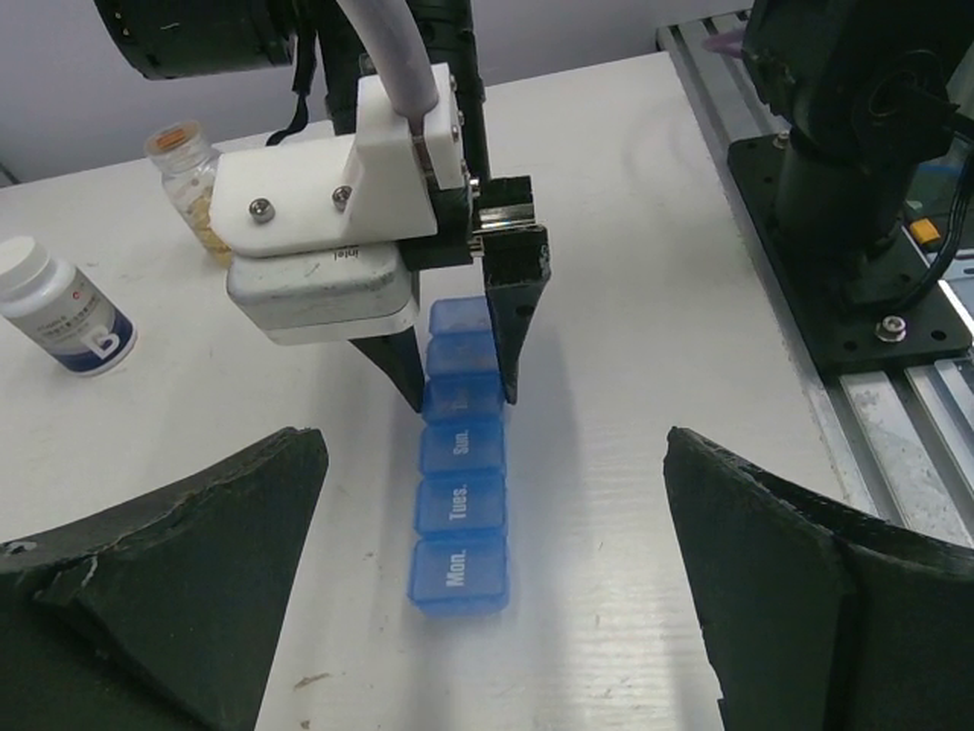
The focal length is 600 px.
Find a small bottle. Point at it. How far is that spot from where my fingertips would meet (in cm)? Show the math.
Where the fingertips would meet: at (488, 444), depth ≈ 14.9 cm
Small bottle: at (55, 305), depth ≈ 36.3 cm
Forward = object depth - fingertip depth = 36.3 - 14.9 = 21.4 cm
Right of the fingertips ≈ -26.6 cm
Down from the fingertips ≈ -5.9 cm
Total distance = √(forward² + right² + down²) = √(21.4² + (-26.6)² + (-5.9)²) = 34.6 cm
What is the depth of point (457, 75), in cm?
21.1
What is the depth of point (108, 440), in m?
0.364
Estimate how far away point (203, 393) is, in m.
0.372
